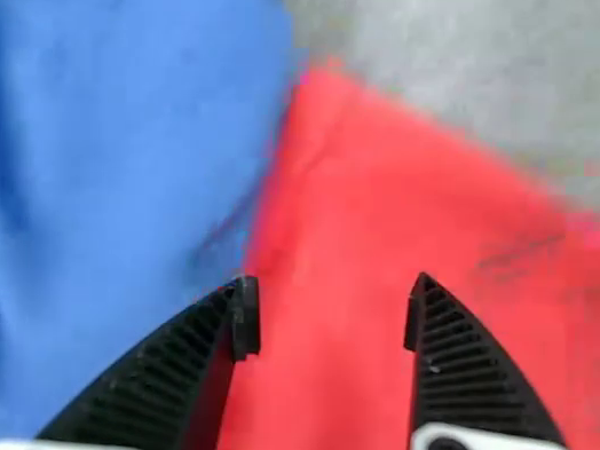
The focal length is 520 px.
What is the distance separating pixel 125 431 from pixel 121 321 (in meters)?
0.093

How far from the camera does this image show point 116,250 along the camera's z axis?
0.541ft

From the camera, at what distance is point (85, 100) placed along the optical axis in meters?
0.156

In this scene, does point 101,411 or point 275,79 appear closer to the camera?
point 101,411

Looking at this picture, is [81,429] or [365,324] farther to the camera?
[365,324]

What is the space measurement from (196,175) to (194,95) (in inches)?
0.95

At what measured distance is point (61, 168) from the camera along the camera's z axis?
0.160m

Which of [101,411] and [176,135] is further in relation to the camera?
[176,135]

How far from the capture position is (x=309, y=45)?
15.1 centimetres

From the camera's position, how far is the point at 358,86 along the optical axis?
0.155 meters

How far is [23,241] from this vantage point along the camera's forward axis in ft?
0.540

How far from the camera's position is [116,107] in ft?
0.510

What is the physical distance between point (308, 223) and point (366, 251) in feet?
0.070

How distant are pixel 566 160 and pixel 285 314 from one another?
0.102 meters

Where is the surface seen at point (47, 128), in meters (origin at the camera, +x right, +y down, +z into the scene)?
(-0.078, -0.030, 0.158)

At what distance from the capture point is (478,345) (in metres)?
0.104

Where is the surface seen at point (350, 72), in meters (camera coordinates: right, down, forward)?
(0.015, -0.045, 0.154)
